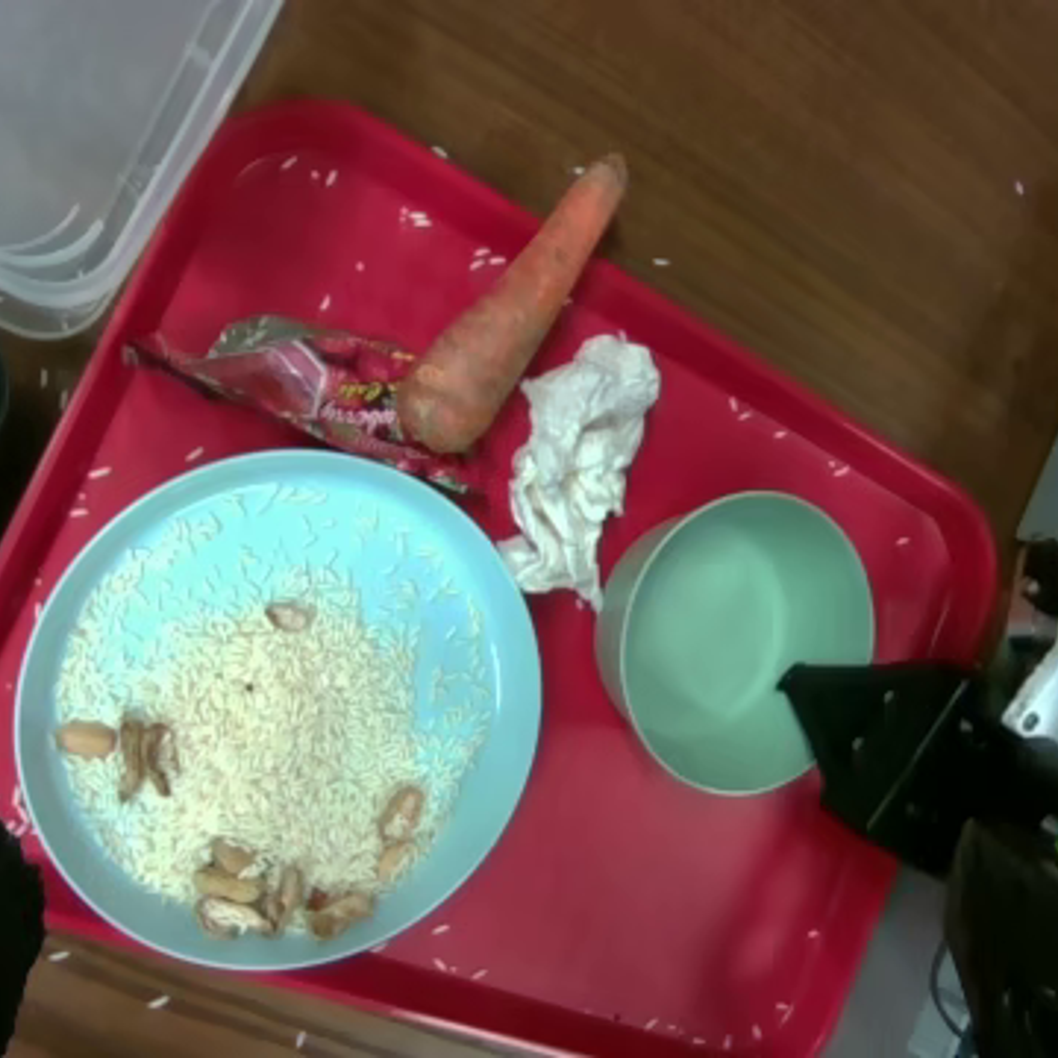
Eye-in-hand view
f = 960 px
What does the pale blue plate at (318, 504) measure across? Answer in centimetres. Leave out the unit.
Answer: 18.4
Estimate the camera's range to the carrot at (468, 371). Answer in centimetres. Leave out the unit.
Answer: 33.7
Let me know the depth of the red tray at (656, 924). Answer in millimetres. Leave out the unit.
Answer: 415
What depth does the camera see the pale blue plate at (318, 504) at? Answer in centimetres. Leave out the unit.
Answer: 34.5
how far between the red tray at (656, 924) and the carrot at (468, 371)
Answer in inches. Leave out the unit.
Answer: 10.0
